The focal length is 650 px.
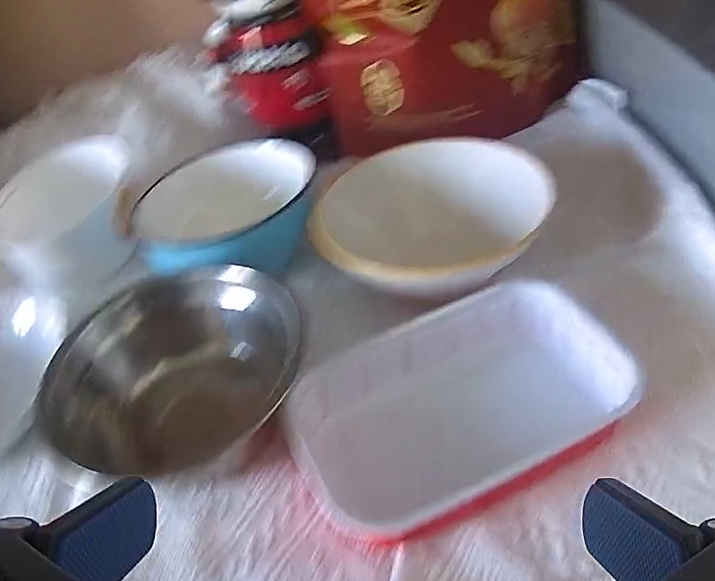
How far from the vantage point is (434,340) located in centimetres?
37.4

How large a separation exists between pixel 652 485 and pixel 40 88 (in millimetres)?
715

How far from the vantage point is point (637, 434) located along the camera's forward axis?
318 mm

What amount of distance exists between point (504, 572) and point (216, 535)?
0.150 metres

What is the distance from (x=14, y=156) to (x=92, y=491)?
42.9 cm

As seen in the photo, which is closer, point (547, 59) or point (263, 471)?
point (263, 471)

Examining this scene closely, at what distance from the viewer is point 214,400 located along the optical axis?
0.397 m

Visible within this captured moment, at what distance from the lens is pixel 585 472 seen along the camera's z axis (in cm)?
30.8

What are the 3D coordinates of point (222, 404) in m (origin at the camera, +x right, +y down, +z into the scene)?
(-0.083, 0.070, 0.393)

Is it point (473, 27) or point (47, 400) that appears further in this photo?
point (473, 27)

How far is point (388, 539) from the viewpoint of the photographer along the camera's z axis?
0.287 m

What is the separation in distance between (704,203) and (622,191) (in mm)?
83

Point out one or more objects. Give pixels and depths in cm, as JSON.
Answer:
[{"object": "cream bowl", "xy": [435, 232], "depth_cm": 45.5}, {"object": "blue bowl", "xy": [224, 210], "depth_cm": 51.4}, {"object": "red-and-white rectangular dish", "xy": [466, 399], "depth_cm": 35.9}, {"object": "plain white bowl", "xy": [57, 210], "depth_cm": 57.1}, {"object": "steel bowl", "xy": [171, 373], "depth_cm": 41.8}]

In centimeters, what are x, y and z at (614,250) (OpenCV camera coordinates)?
(17.7, -2.9, 42.9)

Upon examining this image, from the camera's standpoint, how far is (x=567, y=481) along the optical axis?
1.006 feet

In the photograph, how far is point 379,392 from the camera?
36.8 cm

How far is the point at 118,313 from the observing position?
0.408m

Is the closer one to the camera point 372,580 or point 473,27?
point 372,580
